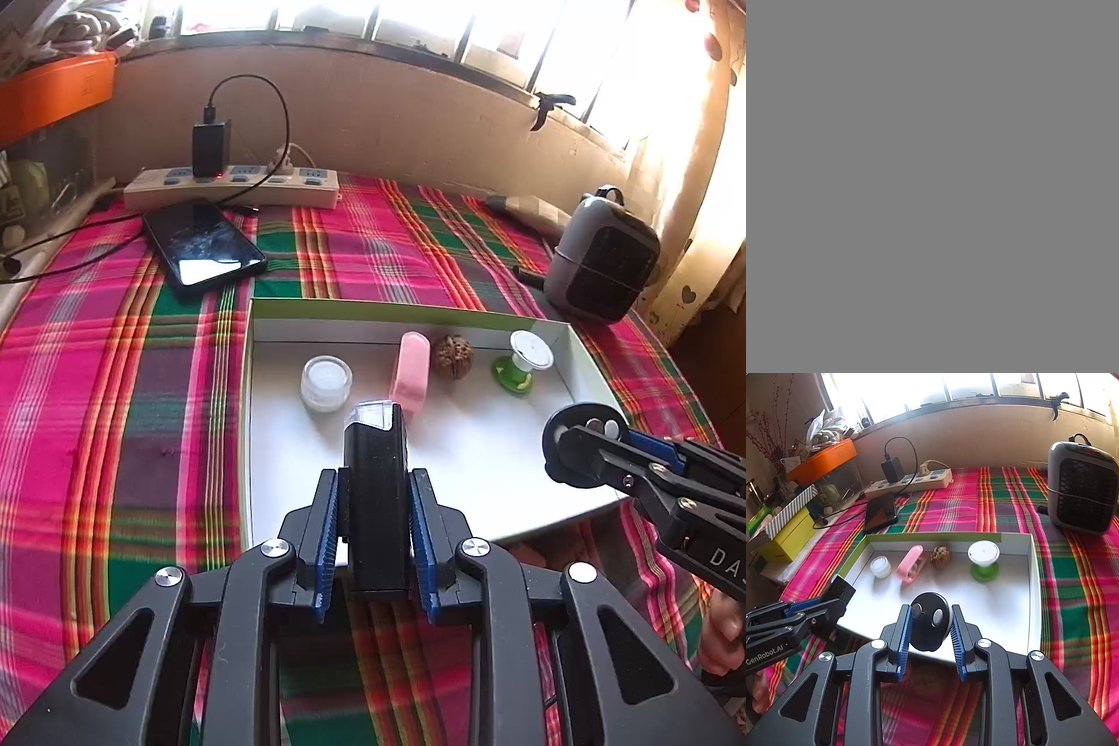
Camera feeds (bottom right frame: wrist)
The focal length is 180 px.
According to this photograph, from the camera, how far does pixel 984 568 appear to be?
0.190m

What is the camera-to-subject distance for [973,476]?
41.6cm

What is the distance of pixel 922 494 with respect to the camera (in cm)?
39.7

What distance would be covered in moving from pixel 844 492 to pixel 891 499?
10.43 inches

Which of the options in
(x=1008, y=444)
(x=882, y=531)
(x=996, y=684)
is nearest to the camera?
(x=996, y=684)

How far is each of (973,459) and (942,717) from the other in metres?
0.585

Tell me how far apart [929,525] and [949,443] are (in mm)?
341

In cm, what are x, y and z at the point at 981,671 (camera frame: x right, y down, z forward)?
(2.1, 4.8, 6.3)

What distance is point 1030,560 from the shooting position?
0.180m

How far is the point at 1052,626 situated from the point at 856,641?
0.711 ft

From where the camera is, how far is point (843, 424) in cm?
40.0

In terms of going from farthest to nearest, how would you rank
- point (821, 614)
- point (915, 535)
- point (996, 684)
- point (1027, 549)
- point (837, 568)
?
point (837, 568), point (915, 535), point (1027, 549), point (821, 614), point (996, 684)

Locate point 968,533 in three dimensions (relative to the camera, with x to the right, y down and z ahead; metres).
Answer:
(0.042, -0.031, 0.207)

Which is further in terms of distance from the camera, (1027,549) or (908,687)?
(1027,549)

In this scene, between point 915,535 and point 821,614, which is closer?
point 821,614

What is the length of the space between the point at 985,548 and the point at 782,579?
0.473 metres

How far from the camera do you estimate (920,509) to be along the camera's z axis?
1.142 ft

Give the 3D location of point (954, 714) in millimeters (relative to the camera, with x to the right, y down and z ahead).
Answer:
(20, 132, 106)

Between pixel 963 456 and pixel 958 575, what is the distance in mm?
432

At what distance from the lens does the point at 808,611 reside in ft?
0.398

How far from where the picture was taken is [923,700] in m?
0.121

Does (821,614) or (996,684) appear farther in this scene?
(821,614)

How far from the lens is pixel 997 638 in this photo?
0.479 feet
